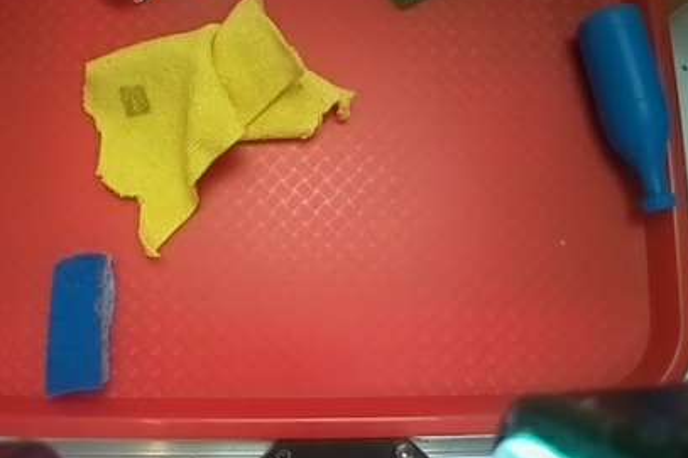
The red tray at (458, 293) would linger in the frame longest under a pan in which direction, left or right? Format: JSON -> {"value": "right"}
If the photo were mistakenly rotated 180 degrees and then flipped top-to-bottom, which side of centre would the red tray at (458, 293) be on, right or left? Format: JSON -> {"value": "left"}
